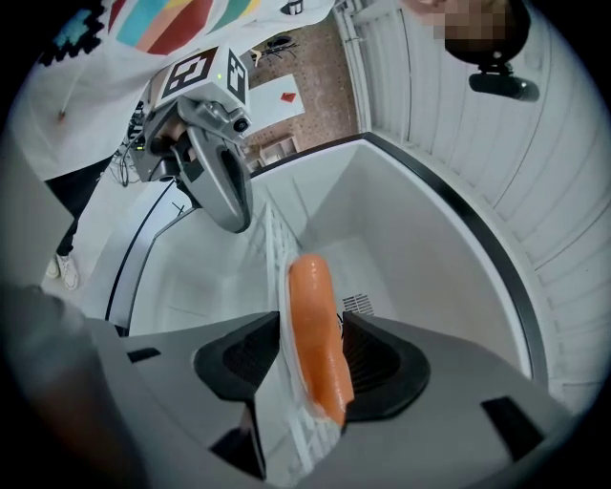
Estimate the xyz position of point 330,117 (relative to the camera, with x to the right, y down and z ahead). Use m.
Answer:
(0.422, -2.230, 2.083)

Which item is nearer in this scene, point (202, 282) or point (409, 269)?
point (409, 269)

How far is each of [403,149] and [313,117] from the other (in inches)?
61.75

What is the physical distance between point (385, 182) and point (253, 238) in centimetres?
22.8

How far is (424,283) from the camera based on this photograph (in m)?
0.135

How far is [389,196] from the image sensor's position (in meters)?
0.158

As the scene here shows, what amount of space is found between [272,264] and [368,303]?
0.674 ft

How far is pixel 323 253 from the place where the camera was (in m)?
0.326

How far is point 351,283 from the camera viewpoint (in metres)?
0.278

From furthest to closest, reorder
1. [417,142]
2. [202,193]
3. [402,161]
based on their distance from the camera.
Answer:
[417,142] → [402,161] → [202,193]

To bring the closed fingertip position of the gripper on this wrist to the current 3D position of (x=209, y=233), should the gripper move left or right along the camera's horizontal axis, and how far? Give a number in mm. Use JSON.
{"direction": "left", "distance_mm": 169}

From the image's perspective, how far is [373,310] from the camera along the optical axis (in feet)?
0.777

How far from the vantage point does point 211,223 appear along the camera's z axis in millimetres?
218

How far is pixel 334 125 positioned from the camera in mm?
2202

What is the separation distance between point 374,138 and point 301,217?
168 mm

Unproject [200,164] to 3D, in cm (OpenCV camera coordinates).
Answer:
(-9.0, -6.5, 9.6)

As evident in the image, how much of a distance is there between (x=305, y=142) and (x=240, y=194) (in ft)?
9.481

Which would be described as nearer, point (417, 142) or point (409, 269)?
point (409, 269)

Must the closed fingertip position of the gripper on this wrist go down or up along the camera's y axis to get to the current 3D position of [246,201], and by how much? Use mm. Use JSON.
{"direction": "up", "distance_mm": 96}

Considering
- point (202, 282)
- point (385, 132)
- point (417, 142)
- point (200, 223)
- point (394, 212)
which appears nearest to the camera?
point (394, 212)

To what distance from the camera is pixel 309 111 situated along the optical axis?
1941 mm

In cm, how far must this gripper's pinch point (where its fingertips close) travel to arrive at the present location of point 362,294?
19.6

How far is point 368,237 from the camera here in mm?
272

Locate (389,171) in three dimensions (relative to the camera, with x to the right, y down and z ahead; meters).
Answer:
(0.093, -0.081, 0.140)

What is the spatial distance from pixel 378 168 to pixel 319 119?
2.832 metres

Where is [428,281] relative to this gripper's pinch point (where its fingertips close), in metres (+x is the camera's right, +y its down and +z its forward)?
(0.139, -0.011, 0.022)
